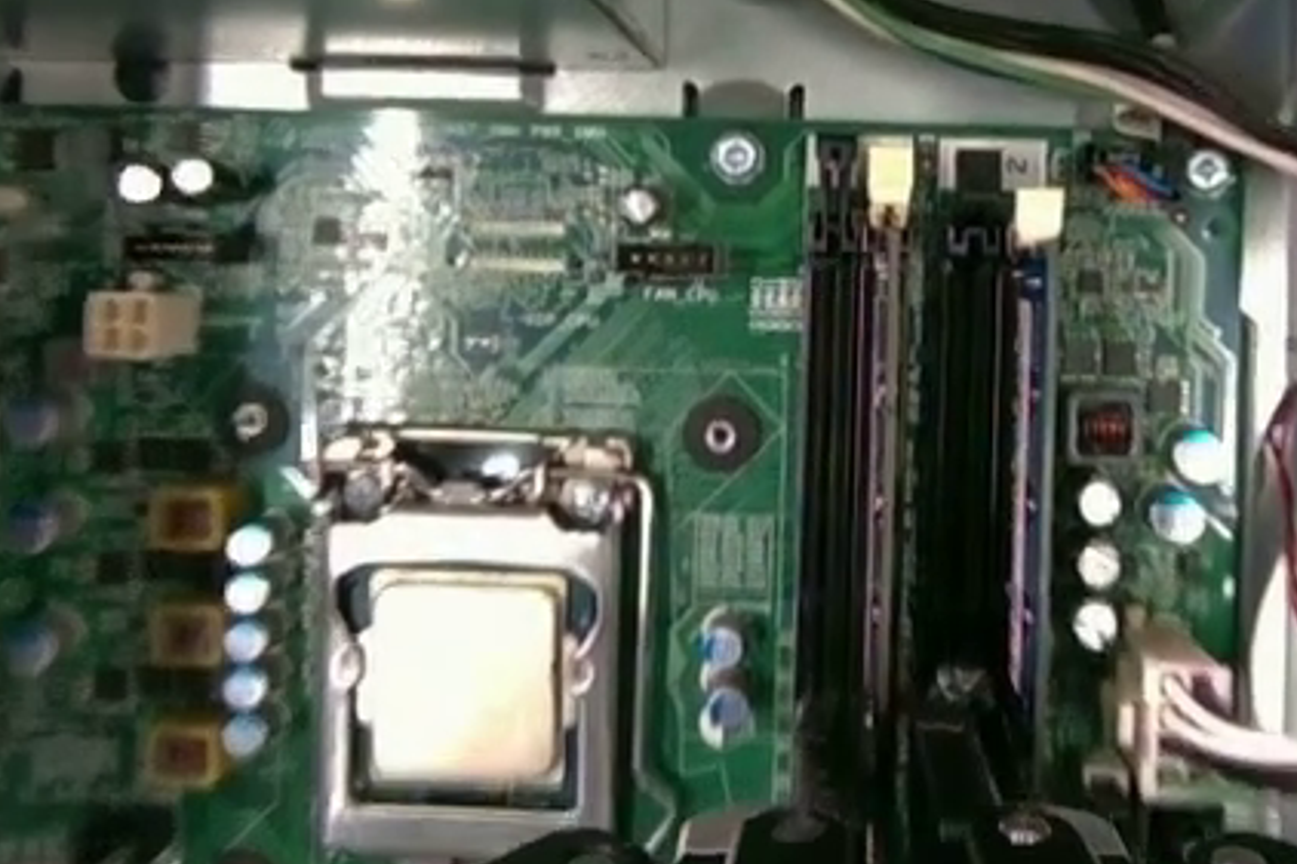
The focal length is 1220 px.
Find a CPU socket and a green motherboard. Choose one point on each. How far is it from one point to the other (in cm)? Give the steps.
CPU socket: at (477, 668), depth ≈ 18.7 cm
Green motherboard: at (182, 376), depth ≈ 19.5 cm
Gap across the image ≈ 6.7 cm
Depth gap = 19.5 − 18.7 = 0.8 cm
Total distance = √(gap across the image² + depth gap²) = √(6.7² + 0.8²) = 6.7 cm
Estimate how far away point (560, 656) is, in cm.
18.7
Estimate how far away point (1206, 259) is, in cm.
18.9
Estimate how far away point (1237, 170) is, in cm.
18.9
